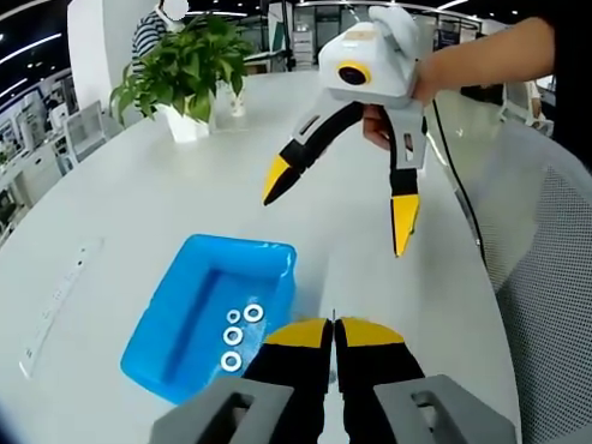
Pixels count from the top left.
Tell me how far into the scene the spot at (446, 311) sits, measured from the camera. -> 210 millimetres
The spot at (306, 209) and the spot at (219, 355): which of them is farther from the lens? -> the spot at (306, 209)
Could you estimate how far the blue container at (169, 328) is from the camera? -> 212 millimetres
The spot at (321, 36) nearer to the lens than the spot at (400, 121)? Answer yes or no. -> no
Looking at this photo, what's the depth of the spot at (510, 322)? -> 190 millimetres
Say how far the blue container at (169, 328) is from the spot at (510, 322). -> 359 millimetres
